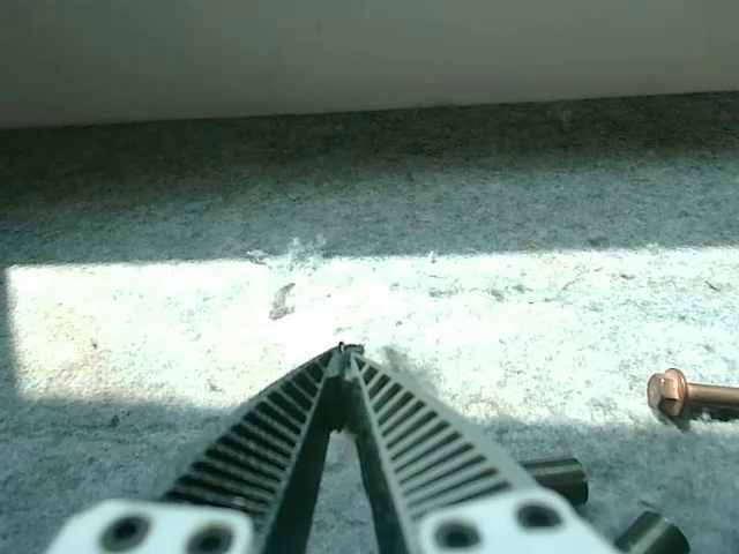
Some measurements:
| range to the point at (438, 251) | 312 millimeters |
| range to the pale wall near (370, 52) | 411 millimeters |
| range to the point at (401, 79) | 425 millimeters |
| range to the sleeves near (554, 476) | 197 millimeters |
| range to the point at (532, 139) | 392 millimeters |
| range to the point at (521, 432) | 226 millimeters |
